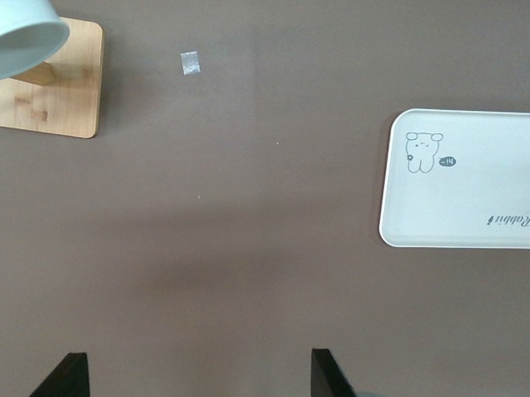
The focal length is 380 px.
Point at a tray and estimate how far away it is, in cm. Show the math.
Location: (460, 183)
Opposite edges: (456, 247), (459, 111)
Apparent size = √((459 - 456)² + (247 - 111)²) = 136 px
True size ≈ 22.1 cm
Distance = focal length × true size / apparent size = 380 × 22.1 / 136 = 61.8 cm
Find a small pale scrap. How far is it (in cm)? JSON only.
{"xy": [189, 58], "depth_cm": 54.2}
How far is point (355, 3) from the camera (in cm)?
53.6
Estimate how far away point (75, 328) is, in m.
0.627
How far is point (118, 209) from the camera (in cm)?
58.6
